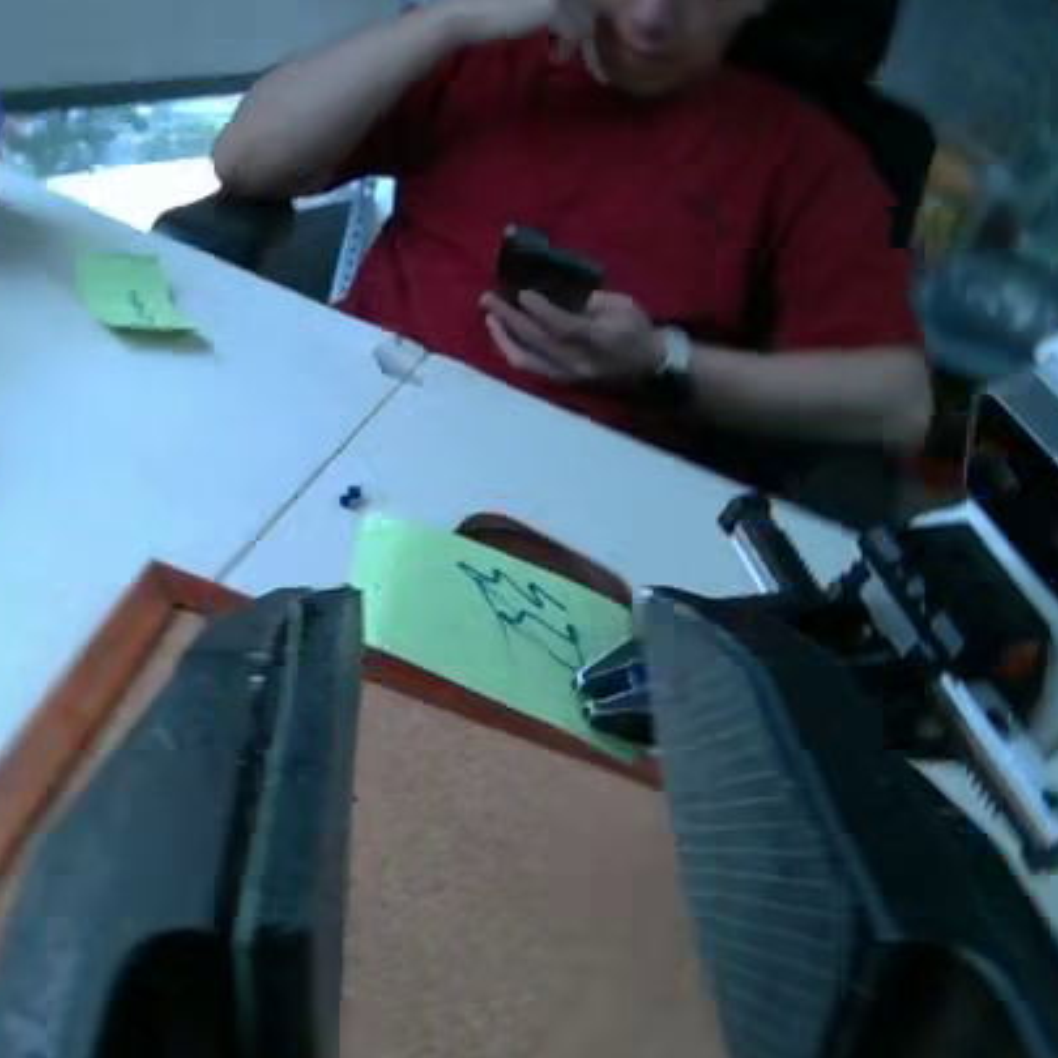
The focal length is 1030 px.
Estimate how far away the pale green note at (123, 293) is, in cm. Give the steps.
Actual size ≈ 5.5 cm
Endpoints: (79, 293), (171, 293)
Size in pixels = 171 - 79 = 92 px
Distance from the camera = focal length · actual size / size in pixels = 1030 · 5.5 / 92 = 61.6 cm
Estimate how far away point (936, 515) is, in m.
0.254
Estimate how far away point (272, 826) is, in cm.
6.4
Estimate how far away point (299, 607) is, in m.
0.087
